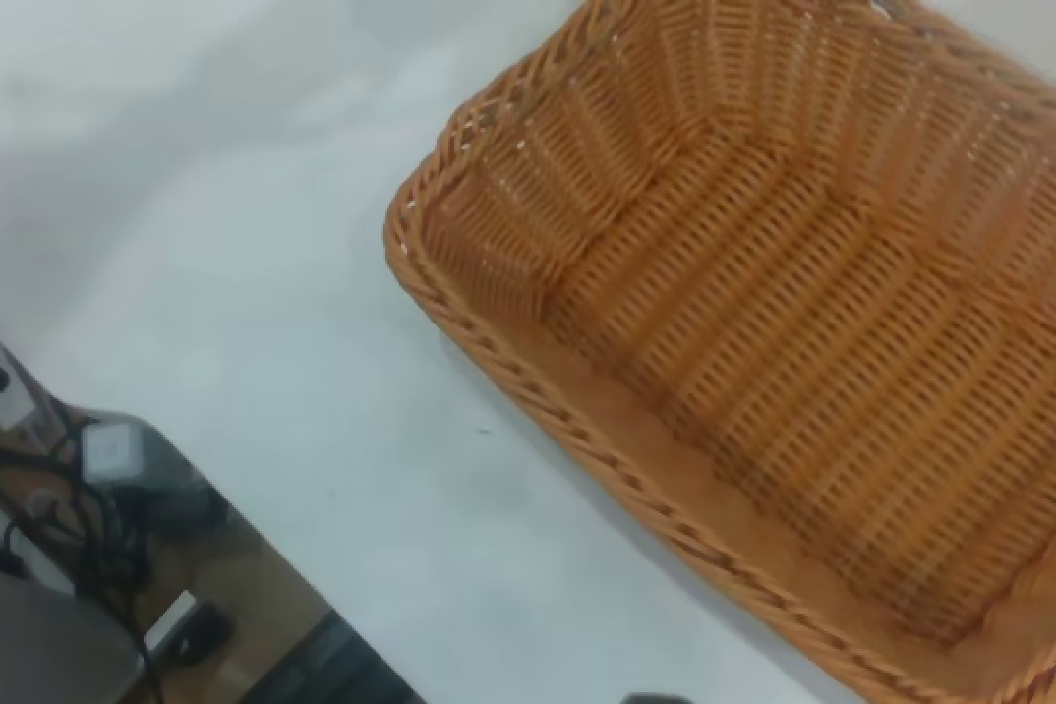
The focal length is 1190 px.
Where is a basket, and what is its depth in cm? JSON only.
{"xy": [762, 246], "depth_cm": 49.8}
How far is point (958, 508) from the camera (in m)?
0.448
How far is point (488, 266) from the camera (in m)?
0.491
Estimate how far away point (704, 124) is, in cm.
51.9
